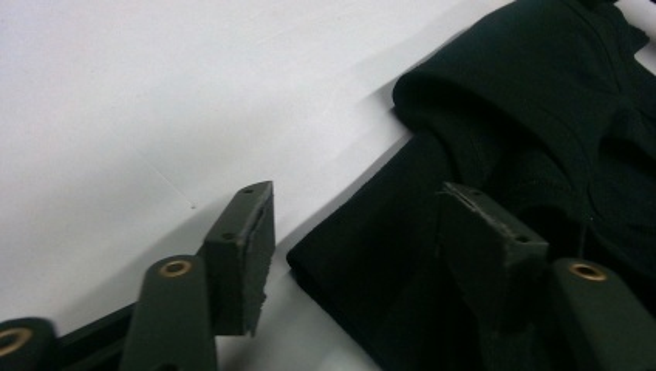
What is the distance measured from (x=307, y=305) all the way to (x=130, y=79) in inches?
4.28

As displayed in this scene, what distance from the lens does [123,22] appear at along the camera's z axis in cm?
14.3

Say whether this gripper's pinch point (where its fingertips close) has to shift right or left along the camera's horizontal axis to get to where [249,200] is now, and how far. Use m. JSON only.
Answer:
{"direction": "left", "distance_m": 0.029}

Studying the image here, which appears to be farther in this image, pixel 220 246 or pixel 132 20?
pixel 132 20

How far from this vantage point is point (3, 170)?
101 mm

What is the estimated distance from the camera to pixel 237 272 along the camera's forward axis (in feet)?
0.214

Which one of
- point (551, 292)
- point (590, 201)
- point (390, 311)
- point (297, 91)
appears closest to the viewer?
point (551, 292)

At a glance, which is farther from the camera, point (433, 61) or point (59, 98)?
point (433, 61)

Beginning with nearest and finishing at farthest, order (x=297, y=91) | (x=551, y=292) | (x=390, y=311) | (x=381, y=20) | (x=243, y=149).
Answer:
(x=551, y=292), (x=390, y=311), (x=243, y=149), (x=297, y=91), (x=381, y=20)

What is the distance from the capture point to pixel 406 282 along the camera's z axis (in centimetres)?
11.5

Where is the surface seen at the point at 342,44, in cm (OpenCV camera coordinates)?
(0.8, -7.8, 18.3)

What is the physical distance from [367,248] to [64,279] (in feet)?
0.292

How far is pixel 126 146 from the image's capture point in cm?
11.7

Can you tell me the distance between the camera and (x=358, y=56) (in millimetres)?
182

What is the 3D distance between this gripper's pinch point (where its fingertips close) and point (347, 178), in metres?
0.028

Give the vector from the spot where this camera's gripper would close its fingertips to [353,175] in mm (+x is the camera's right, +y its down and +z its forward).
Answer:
(1, -12, 28)

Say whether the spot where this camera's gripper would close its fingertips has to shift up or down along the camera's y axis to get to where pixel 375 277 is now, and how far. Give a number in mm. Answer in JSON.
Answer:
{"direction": "down", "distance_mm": 23}

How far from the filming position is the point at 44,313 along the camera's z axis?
0.088 meters

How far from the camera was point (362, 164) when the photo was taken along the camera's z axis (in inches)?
5.75

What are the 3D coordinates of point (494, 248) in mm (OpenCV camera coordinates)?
(36, 14, 73)

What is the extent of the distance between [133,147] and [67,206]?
28 mm

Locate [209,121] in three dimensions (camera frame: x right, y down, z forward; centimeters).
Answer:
(-4.7, -2.5, 13.2)

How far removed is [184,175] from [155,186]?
0.010 meters

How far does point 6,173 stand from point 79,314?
50 mm

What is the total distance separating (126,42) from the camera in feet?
0.453

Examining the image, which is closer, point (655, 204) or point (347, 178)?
point (347, 178)

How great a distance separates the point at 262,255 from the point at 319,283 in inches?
1.09
